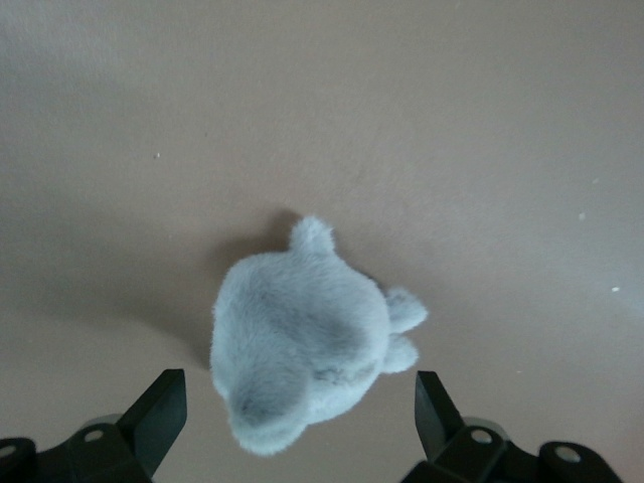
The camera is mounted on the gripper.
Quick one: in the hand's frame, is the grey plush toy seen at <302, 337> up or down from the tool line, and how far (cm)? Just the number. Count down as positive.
-2.0
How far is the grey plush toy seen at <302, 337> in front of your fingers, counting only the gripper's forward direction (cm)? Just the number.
1.1
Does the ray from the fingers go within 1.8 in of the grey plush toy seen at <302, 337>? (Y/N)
Y
